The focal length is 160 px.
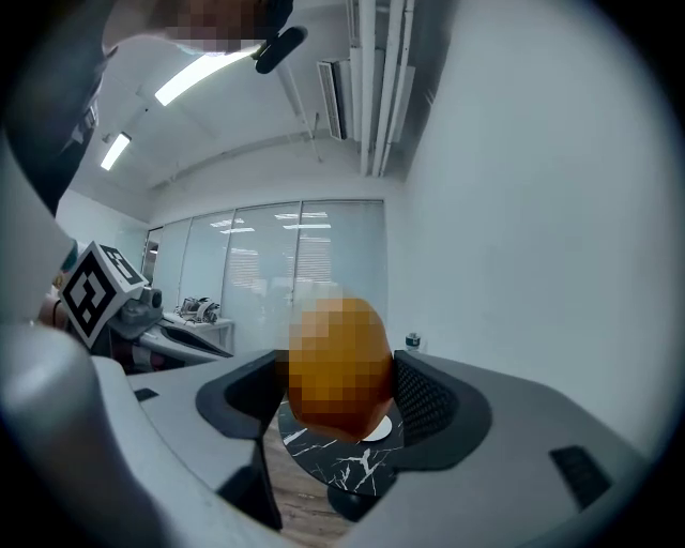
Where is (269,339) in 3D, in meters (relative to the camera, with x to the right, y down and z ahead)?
(-0.893, 0.832, 1.810)

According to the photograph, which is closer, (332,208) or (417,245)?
(417,245)

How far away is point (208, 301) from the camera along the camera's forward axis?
5.406ft

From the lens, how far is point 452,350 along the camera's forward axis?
0.83m

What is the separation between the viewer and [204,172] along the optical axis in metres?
2.37

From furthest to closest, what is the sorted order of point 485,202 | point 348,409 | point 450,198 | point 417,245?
point 417,245
point 450,198
point 485,202
point 348,409

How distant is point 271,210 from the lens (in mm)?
2082

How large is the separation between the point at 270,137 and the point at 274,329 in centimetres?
278.3

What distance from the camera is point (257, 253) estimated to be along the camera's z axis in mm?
2002

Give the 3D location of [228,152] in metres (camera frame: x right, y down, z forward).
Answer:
(-2.072, -2.191, 2.198)

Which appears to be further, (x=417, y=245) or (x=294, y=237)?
(x=294, y=237)

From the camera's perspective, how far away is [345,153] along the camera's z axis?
2094mm

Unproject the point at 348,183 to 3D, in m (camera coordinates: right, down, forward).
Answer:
(0.087, -1.187, 2.009)

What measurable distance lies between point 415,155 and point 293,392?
208.1cm

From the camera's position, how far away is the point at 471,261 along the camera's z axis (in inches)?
28.73

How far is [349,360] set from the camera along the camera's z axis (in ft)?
0.23

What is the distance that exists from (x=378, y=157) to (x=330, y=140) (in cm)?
106.1

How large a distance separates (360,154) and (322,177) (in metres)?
0.67

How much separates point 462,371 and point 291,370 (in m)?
0.07

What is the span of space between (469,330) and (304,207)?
2134 mm

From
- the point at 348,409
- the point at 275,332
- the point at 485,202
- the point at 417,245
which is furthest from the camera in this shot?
the point at 275,332

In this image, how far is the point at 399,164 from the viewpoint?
6.537ft

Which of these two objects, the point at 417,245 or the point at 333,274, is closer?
the point at 417,245
